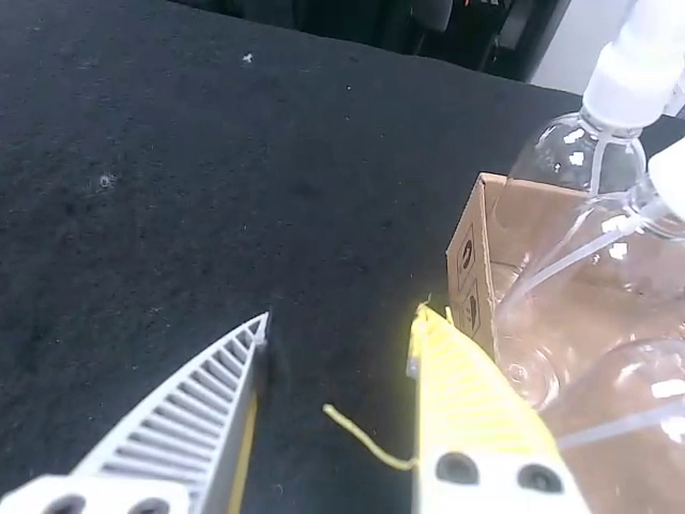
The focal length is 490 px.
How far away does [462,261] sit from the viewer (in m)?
0.219

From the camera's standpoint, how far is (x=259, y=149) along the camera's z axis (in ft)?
0.995

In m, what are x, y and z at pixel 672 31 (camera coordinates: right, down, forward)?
(0.087, -0.056, 0.123)

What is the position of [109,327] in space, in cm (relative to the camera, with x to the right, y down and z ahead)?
(-9.3, 3.2, 20.6)

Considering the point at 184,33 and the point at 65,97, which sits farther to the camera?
the point at 184,33

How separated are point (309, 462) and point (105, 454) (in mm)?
111

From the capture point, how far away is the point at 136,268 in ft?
0.751

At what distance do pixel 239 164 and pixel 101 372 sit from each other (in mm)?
144

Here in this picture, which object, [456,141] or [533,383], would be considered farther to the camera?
[456,141]

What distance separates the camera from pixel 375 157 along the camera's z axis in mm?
312

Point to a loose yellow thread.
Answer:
(360, 433)

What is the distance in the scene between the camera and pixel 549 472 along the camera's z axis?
7.6cm

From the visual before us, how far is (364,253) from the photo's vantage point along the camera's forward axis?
254 mm

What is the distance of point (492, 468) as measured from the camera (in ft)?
0.252

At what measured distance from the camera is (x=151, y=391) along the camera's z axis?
7.46 inches

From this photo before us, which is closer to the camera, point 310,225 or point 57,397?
point 57,397

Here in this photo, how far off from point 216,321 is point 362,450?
0.082 metres

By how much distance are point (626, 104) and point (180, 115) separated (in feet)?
0.853
